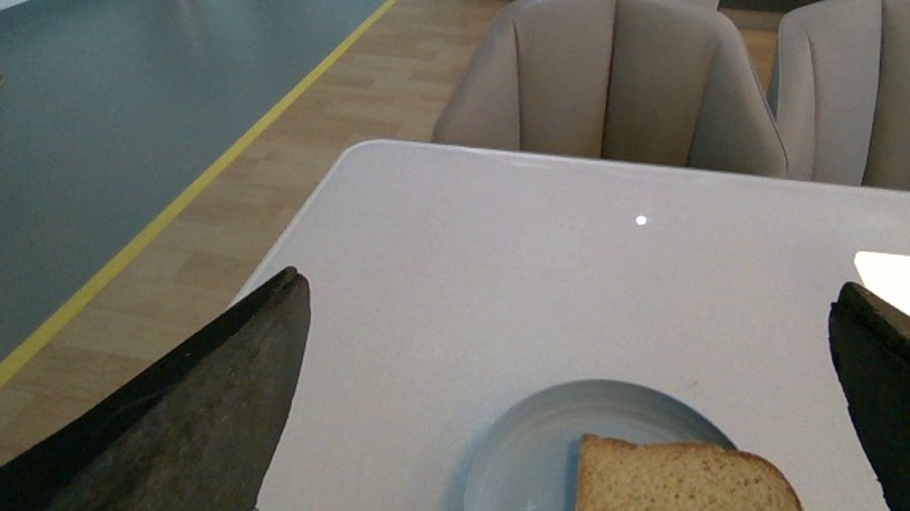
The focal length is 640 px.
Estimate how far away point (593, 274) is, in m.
0.65
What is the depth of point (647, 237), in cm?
72.5
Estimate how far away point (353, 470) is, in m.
0.45
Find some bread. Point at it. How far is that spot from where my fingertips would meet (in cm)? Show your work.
Where the fingertips would meet: at (565, 297), depth ≈ 10.2 cm
Bread: at (689, 494), depth ≈ 39.8 cm
Ahead = object depth - fingertip depth = 39.8 - 10.2 = 29.6 cm
Right of the fingertips ≈ 10.5 cm
Down from the fingertips ≈ 18.7 cm
Total distance = √(ahead² + right² + down²) = √(29.6² + 10.5² + 18.7²) = 36.6 cm
